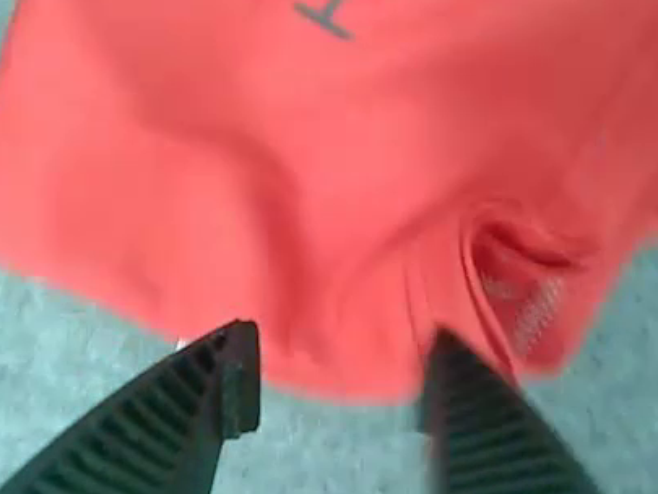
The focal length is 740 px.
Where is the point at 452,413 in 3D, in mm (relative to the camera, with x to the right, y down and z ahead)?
(18, 24, 108)

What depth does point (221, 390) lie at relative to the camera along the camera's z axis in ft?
0.39

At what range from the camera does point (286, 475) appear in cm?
24.7

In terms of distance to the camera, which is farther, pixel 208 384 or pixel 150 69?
pixel 150 69

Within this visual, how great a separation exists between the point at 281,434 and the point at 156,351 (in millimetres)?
49

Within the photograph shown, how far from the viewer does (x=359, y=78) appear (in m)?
0.18

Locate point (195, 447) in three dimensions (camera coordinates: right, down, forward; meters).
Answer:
(-0.019, 0.028, 0.103)

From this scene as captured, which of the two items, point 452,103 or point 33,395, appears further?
point 33,395

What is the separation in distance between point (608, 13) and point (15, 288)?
0.18 meters

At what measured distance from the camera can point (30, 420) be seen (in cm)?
23.5

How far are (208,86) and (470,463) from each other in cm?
12.0

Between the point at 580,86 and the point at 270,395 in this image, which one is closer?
the point at 580,86

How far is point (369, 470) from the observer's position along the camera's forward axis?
0.815ft

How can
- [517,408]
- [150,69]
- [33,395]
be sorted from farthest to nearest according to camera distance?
[33,395] > [150,69] > [517,408]

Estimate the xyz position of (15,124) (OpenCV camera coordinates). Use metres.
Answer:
(-0.085, -0.033, 0.194)

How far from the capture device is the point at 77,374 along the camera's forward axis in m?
0.23

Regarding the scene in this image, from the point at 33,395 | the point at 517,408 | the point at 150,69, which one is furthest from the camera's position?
the point at 33,395

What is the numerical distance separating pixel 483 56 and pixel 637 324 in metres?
0.10

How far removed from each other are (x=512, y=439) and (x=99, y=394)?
0.540ft

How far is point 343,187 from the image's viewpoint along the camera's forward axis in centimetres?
18.8

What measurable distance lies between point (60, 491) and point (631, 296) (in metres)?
0.19

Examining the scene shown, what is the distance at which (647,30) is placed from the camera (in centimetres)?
18.8

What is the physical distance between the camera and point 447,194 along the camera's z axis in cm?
18.8
